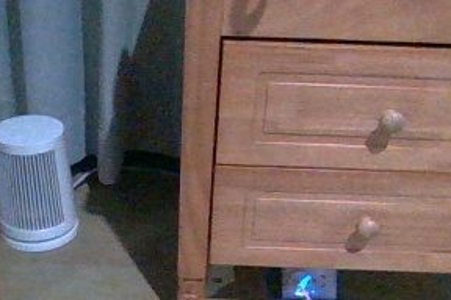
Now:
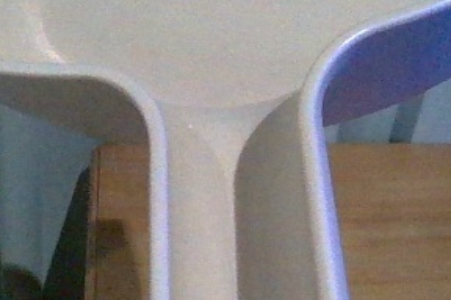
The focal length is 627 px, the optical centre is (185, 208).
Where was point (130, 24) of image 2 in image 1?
out of view
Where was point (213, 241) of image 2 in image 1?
out of view
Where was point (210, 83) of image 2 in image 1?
out of view
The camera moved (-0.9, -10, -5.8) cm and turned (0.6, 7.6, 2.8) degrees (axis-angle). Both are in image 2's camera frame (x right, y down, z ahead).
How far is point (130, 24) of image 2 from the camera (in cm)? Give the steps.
In image 1: out of view, so can't triangulate
Depth by eye: about 18.8 cm
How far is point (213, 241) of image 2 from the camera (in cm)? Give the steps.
In image 1: out of view, so can't triangulate
Depth by eye: about 10.1 cm
